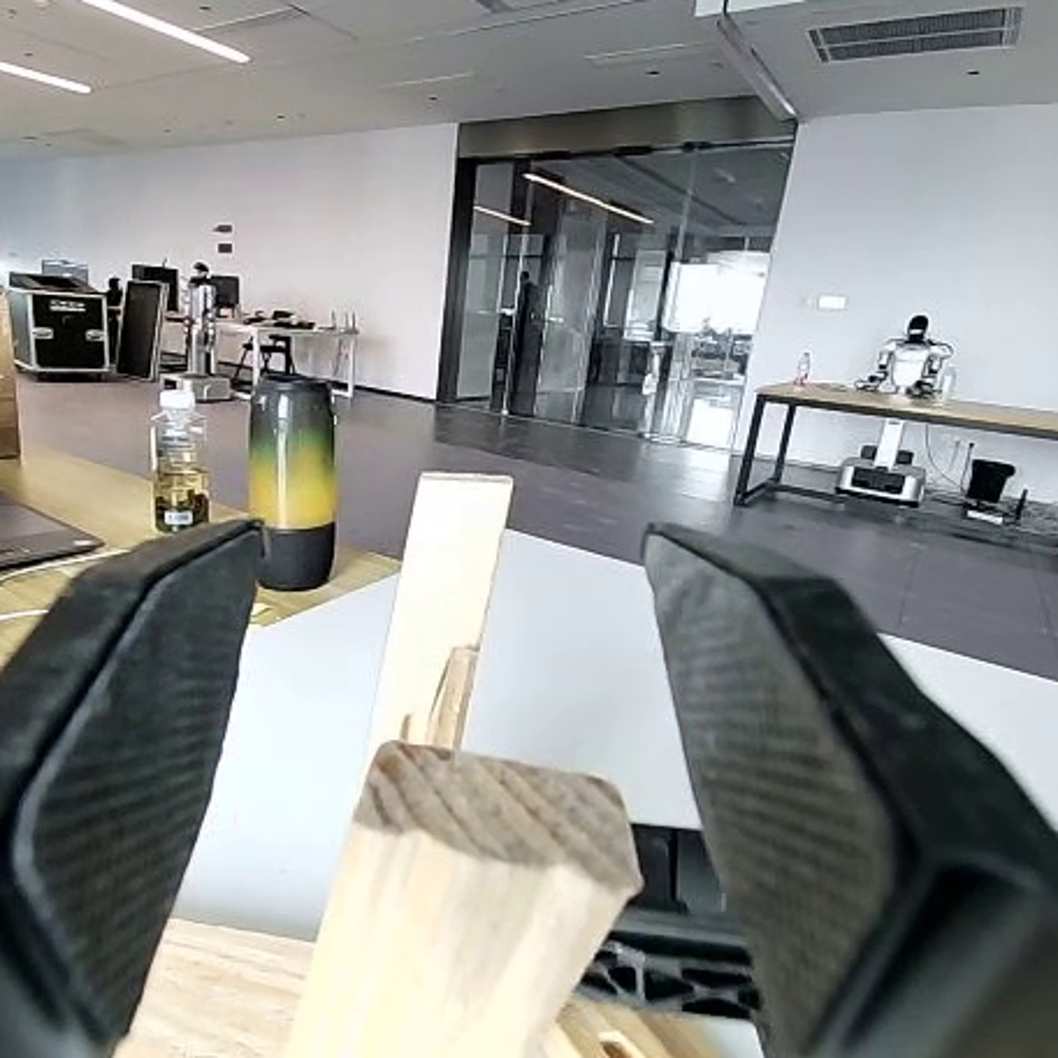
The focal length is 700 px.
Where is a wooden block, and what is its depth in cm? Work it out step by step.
Position in the image: (488, 873)
Edge pixels: (335, 889), (587, 960)
Apparent span = √((587 − 335)² + (960 − 889)²) = 262 px
Actual span ≈ 3.5 cm
Depth = focal length × actual span ÷ apparent span = 700 × 3.5 ÷ 262 = 9.4 cm
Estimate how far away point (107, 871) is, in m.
0.062
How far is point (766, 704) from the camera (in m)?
0.067
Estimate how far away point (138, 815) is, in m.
0.066
